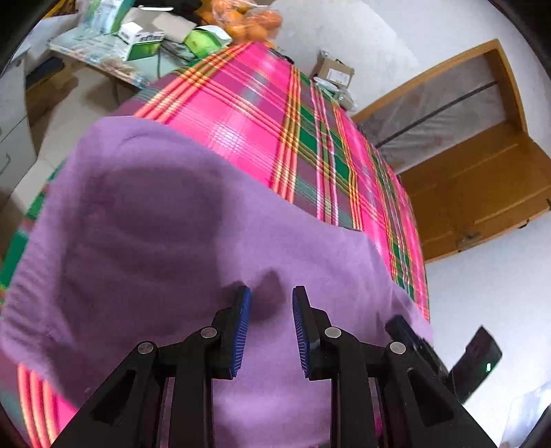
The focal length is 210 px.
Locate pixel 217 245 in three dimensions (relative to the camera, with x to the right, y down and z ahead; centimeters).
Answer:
(-3.4, 0.5, 12.4)

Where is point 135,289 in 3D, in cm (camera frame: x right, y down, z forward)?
(-6.9, 2.6, 8.7)

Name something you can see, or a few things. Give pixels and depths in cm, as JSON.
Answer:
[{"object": "purple garment", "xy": [165, 241], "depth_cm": 10.4}, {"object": "pink plaid bed", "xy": [248, 103], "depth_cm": 22.5}, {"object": "pink-and-green plaid bedcover", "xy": [262, 113], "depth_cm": 23.5}]

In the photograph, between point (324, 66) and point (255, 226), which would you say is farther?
point (324, 66)

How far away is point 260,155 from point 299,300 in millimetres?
155

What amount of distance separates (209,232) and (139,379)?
9.0cm

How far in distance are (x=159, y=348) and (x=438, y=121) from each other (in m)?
2.132

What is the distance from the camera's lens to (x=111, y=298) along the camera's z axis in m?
0.077

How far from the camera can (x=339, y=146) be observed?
352mm

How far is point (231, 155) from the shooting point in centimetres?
18.1

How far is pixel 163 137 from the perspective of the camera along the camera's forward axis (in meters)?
0.103

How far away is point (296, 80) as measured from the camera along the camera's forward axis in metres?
0.378

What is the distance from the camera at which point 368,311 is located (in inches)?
8.61

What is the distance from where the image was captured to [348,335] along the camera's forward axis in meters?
0.076

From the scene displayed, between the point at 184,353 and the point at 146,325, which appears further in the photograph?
the point at 146,325

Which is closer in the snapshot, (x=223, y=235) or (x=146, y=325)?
(x=146, y=325)

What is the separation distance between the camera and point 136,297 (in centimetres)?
8.7
